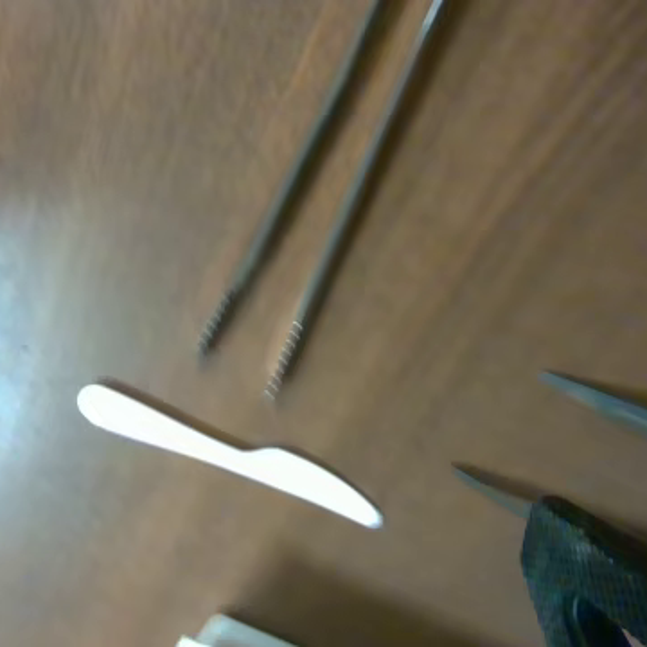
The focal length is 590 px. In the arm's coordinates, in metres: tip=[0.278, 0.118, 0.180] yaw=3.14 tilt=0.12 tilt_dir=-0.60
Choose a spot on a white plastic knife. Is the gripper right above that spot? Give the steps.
White plastic knife: at (112, 410)
Going straight down, the gripper lands at: (291, 242)
Gap right in the image ≈ -0.094 m
Gap up in the image ≈ -0.095 m
Image right, in the arm's axes = (cos(yaw), sin(yaw)) = (cos(3.14), sin(3.14)) = (-1.000, 0.002)
Image up, in the arm's axes = (-sin(yaw), cos(yaw)) = (-0.002, -1.000)
Move = gap right × image right + gap up × image up = -0.094 × (-1.000, 0.002) + (-0.095) × (-0.002, -1.000) = (0.094, 0.095) m
Target = tip + move = (0.278, 0.118) + (0.094, 0.095) = (0.372, 0.213) m
Distance to move = √(0.094² + 0.095²) = 0.134 m
Lined up (within 0.02 m)? 0.134 ≥ 0.02, so no
